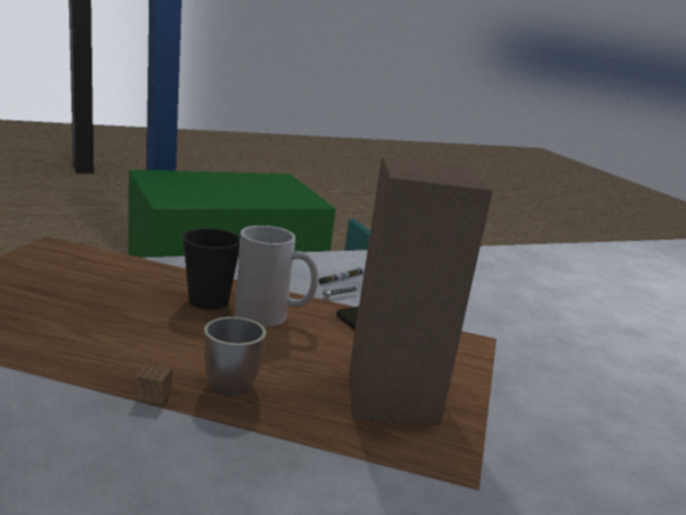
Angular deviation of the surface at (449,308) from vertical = 0 degrees
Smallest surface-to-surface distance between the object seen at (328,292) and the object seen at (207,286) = 13.2 cm
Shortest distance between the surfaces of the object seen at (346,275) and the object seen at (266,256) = 11.3 cm
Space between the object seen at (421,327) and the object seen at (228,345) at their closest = 9.7 cm
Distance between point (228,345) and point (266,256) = 18.0 cm
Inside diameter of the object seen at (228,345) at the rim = 5.6 cm
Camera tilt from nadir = 70 degrees
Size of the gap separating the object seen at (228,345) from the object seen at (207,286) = 14.4 cm
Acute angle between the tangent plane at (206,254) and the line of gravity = 7 degrees
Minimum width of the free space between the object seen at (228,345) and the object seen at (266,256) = 11.5 cm
